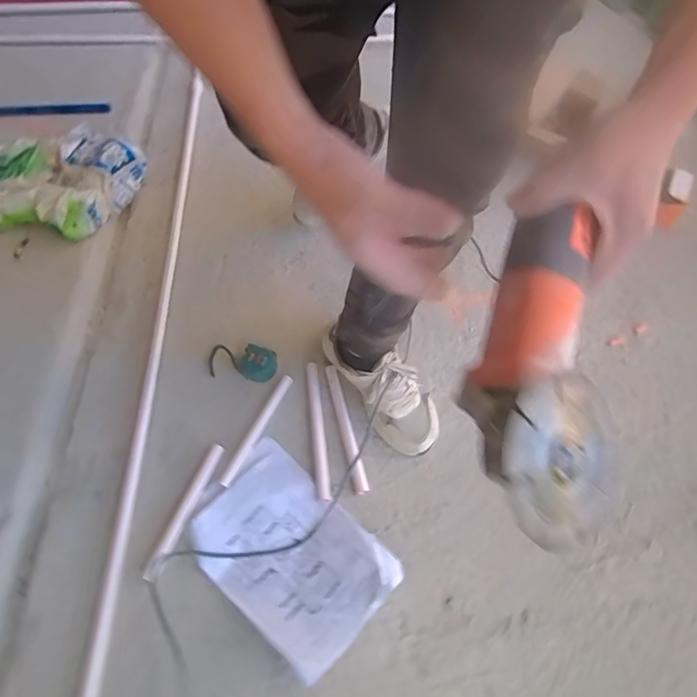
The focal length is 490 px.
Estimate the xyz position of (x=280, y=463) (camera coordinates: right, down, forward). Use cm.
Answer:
(-11.5, 19.6, 83.7)

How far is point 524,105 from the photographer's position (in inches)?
18.65

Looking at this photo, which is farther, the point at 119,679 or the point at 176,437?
the point at 176,437

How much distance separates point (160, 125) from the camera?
132.2cm

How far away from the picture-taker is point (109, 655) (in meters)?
0.689

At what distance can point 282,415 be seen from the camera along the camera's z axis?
882mm

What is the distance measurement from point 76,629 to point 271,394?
458 mm

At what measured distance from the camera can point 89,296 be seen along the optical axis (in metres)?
1.040

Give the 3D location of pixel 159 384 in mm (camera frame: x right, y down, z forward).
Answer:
(-354, 68, 924)

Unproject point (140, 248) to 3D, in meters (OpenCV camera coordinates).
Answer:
(-0.471, -0.227, 1.116)

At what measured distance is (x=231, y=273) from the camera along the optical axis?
42.45 inches

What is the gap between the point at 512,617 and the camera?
2.388 ft

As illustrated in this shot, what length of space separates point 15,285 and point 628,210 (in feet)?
3.634

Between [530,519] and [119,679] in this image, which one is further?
[119,679]

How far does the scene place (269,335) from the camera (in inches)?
39.60

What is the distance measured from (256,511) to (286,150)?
61.4 centimetres

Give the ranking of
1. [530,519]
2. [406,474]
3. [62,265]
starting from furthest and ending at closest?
1. [62,265]
2. [406,474]
3. [530,519]

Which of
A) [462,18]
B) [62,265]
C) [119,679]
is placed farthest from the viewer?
[62,265]

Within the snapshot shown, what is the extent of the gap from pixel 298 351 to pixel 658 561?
0.692 meters

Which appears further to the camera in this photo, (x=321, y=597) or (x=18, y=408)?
(x=18, y=408)

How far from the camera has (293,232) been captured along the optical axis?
1.107 m

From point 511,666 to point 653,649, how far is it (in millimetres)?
209

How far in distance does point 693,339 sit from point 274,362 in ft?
2.701
